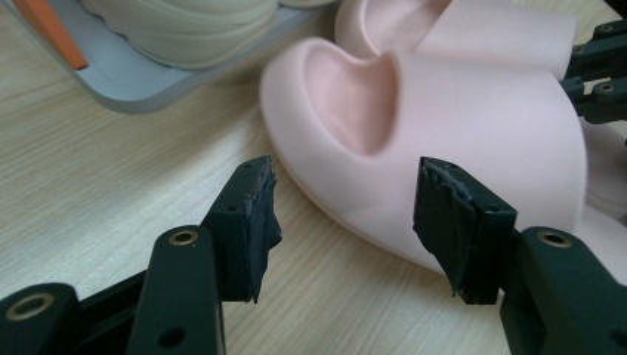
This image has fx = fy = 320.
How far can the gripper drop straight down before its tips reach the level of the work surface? 0.067 metres
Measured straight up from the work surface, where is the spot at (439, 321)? 0.000 metres
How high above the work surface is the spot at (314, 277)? 0.000 metres
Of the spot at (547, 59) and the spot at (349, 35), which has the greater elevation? The spot at (547, 59)
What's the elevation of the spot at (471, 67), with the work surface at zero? 0.064 metres
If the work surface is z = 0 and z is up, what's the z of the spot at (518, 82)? 0.073 metres
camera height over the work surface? 0.164 metres
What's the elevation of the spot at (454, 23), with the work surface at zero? 0.058 metres
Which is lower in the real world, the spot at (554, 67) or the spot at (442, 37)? The spot at (442, 37)
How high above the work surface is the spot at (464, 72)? 0.064 metres
